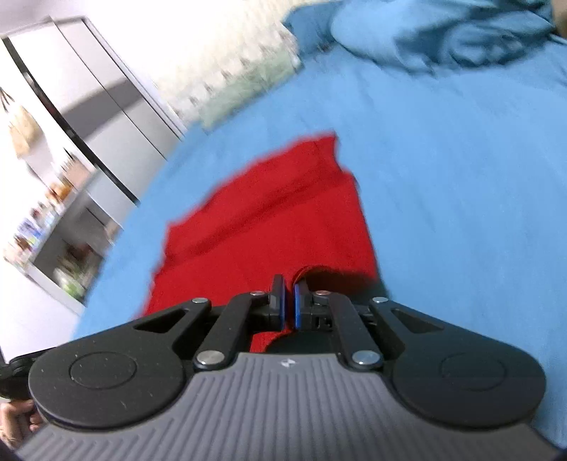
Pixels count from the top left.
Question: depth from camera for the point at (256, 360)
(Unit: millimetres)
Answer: 60

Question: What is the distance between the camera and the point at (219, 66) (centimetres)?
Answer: 144.2

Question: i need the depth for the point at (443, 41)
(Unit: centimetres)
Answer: 38.5

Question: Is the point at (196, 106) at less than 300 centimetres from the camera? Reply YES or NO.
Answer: YES

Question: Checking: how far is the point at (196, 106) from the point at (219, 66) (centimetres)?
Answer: 31.6

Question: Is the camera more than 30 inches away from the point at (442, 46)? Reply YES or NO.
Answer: NO

